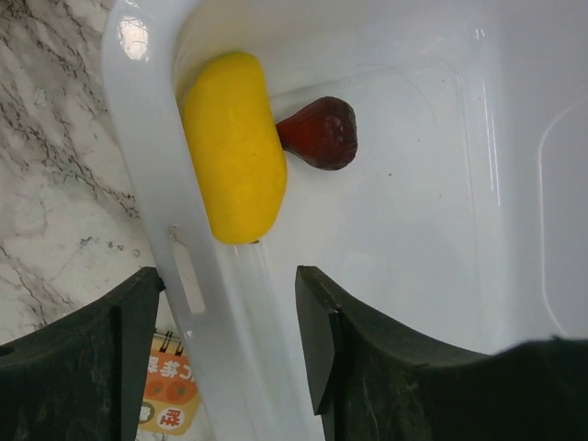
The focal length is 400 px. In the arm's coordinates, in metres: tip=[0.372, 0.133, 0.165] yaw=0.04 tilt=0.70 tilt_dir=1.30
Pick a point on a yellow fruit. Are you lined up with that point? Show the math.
Yellow fruit: at (239, 161)
Going straight down, the gripper lands at: (225, 268)
Offset right in the picture ≈ 0.027 m
Offset up in the picture ≈ 0.035 m
Picture right, in the arm's axes = (cos(yaw), sin(yaw)) = (cos(0.04), sin(0.04)) = (0.999, 0.040)
Picture up, in the arm's axes = (-sin(yaw), cos(yaw)) = (-0.040, 0.999)
Move = offset right · picture right + offset up · picture up = 0.027 · (0.999, 0.040) + 0.035 · (-0.040, 0.999) = (0.026, 0.036) m
New position = tip + move = (0.372, 0.133) + (0.026, 0.036) = (0.398, 0.169) m
Length of the move = √(0.026² + 0.036²) = 0.044 m
Lined up (within 0.02 m)? 0.044 ≥ 0.02, so no
